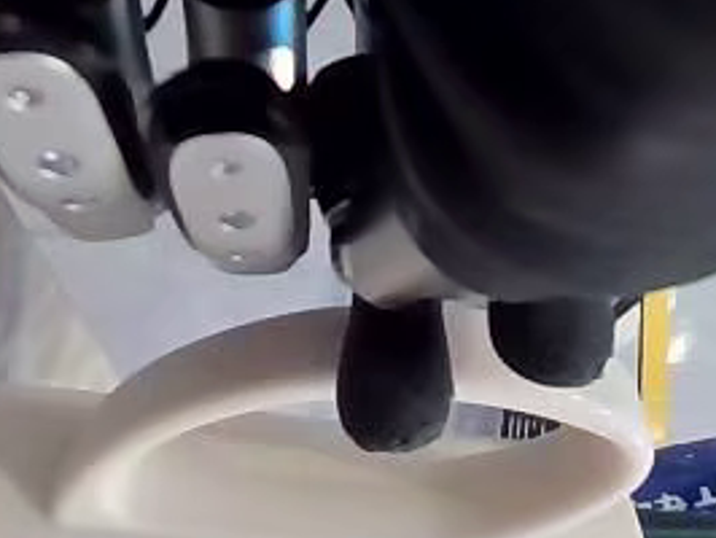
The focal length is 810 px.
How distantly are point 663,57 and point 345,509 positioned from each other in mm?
143

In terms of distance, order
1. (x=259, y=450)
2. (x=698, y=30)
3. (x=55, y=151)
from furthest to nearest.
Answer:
(x=259, y=450) → (x=55, y=151) → (x=698, y=30)

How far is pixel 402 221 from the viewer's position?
0.088m

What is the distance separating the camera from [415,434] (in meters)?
0.117

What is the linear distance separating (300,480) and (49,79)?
0.113m

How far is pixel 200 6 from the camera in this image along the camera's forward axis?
112 millimetres

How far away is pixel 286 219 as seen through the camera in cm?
10.8

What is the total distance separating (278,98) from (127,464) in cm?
11.0

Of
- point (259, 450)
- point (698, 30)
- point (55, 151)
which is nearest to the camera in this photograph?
point (698, 30)

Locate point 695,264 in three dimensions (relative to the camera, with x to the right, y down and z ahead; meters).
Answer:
(0.034, 0.000, 0.079)

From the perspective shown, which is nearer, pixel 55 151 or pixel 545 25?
pixel 545 25

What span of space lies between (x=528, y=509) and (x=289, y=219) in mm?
97

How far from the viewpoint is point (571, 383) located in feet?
0.429

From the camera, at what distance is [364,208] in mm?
97

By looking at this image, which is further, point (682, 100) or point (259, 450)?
point (259, 450)

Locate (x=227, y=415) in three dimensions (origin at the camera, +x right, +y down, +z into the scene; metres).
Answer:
(-0.026, 0.030, 0.163)

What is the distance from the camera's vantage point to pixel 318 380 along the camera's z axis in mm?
151

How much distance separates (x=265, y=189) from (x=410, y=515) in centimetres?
10.1

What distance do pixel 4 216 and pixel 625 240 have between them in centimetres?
16.3

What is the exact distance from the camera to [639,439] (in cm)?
16.2

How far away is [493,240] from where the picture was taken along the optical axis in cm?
7.5

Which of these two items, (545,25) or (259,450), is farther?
(259,450)

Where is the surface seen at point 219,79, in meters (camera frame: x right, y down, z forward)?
(-0.016, -0.022, 0.093)
